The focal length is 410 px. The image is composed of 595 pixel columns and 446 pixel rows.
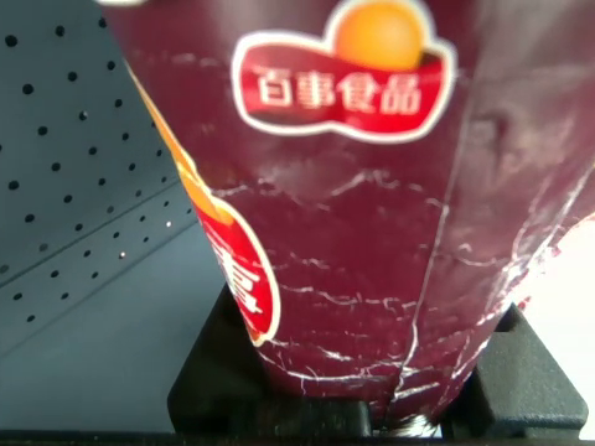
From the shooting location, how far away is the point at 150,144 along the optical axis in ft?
1.016

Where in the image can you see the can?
(394,223)

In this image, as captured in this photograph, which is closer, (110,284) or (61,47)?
(61,47)

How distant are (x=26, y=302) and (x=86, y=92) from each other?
14.4 cm

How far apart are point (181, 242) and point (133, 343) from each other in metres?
0.105

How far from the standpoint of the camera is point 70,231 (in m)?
0.283

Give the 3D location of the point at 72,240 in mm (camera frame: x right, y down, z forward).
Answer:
(-154, 12, 289)

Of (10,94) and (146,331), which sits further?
(146,331)

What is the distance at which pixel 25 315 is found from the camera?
0.280 m

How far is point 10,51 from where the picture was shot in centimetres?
20.7

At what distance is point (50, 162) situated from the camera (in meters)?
0.250

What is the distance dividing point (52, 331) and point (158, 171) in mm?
138

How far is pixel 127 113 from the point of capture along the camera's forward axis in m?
0.280

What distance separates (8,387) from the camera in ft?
0.872

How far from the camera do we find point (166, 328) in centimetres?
31.1

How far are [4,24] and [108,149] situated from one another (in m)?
0.093

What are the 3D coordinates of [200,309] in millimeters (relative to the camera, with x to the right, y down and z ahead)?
(-76, 68, 327)
